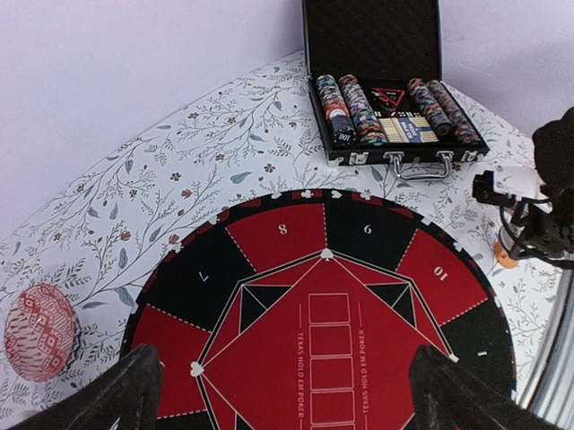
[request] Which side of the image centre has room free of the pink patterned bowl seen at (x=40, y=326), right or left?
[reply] right
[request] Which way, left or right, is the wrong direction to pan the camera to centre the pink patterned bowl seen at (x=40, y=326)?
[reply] right
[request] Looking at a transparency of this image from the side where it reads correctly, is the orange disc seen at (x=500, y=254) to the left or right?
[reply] right
